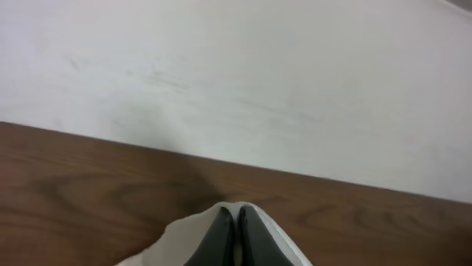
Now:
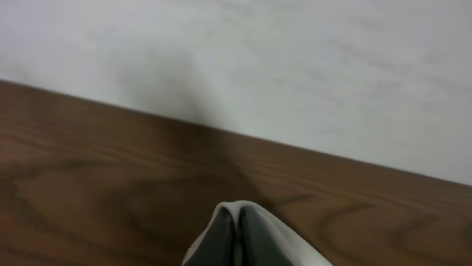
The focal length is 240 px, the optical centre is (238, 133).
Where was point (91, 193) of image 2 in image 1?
[102, 192]
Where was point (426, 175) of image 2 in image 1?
[333, 179]
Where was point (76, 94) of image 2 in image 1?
[89, 135]
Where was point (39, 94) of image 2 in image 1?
[67, 136]
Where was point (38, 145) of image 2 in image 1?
[69, 166]
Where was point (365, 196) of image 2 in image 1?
[283, 193]
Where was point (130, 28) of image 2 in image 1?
[127, 98]
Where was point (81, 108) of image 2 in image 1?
[93, 144]
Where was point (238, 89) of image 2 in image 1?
[191, 127]
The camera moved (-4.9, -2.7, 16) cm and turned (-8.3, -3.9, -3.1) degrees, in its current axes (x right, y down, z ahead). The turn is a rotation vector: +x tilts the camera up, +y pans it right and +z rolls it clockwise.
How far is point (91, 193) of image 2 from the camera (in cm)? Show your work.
In image 1: (102, 192)
Lens distortion: small
Corrected for the turn = (102, 192) rotated by (8.3, 3.9, 3.1) degrees = (124, 148)
Parallax in y = 148 − 193 = -45 px
Pixels from centre = 148 − 133 = 15 px
Depth = (focal length × move down − pixels from centre × move ahead) ÷ parallax = (240 × (-2.7) − 15 × 16) ÷ (-45) = (-648 − 240) ÷ (-45) = -888 ÷ (-45) = 19.7 cm
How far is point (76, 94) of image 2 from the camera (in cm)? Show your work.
In image 1: (89, 135)
Lens distortion: small
Corrected for the turn = (89, 135) rotated by (8.3, 3.9, 3.1) degrees = (110, 93)
Parallax in x = 110 − 76 = 34 px
Pixels from centre = 110 − 238 = -128 px
Depth = (focal length × move right − pixels from centre × move ahead) ÷ parallax = (240 × (-4.9) − (-128) × 16) ÷ 34 = (-1176 − (-2048)) ÷ 34 = 872 ÷ 34 = 25.6 cm
